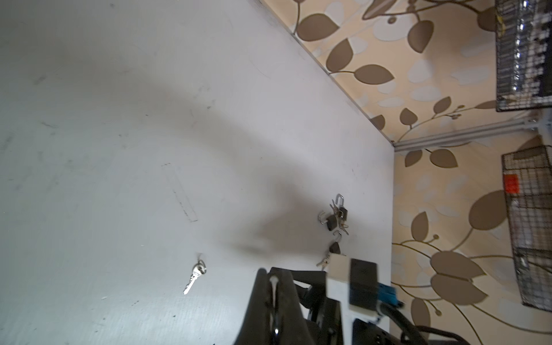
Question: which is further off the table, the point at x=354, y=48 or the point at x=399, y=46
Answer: The point at x=399, y=46.

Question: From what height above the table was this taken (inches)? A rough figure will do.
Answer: Approximately 12 inches.

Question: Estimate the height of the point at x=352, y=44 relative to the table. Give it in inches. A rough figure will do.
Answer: Approximately 3 inches.

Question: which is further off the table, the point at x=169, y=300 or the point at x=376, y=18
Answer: The point at x=376, y=18.

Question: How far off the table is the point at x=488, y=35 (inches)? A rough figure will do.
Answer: Approximately 12 inches.

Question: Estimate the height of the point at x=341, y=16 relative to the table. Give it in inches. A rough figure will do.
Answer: Approximately 4 inches.

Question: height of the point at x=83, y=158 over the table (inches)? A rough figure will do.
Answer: Approximately 0 inches.

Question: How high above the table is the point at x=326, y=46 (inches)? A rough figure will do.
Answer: Approximately 1 inch.

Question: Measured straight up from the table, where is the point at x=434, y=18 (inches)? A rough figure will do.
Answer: Approximately 9 inches.

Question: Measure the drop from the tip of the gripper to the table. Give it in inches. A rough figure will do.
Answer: Approximately 9 inches.

